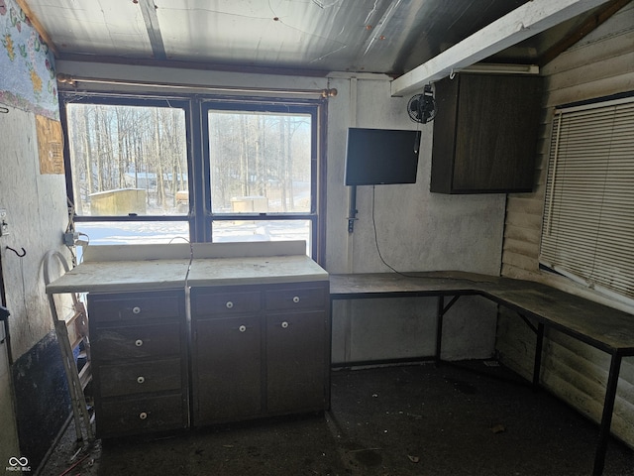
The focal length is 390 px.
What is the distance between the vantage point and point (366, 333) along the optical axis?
3.23 meters

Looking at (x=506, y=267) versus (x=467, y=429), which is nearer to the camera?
(x=467, y=429)

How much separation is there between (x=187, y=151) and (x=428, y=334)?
8.01 feet

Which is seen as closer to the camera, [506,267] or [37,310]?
[37,310]

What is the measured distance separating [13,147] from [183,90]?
3.61 feet

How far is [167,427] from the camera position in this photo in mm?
2279

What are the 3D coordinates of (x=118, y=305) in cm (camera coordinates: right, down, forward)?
(-108, 37, 213)

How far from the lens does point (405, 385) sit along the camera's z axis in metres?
3.00

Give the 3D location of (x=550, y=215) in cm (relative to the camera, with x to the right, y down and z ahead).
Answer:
(171, -16, 287)

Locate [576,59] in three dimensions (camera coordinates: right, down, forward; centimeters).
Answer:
(174, -120, 263)

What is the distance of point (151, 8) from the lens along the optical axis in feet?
7.10

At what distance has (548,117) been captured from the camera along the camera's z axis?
2895 millimetres

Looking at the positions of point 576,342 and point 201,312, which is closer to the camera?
point 201,312

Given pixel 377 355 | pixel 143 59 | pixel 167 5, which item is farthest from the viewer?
pixel 377 355

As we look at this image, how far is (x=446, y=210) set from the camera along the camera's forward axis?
3.24m

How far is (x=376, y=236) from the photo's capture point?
3.15 meters

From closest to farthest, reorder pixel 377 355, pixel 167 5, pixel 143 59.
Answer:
1. pixel 167 5
2. pixel 143 59
3. pixel 377 355

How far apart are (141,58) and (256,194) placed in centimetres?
117

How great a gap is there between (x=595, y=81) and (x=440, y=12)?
1.12m

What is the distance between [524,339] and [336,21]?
9.03 ft

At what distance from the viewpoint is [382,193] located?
3.10m

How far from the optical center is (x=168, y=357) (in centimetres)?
224

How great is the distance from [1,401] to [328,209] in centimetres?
219
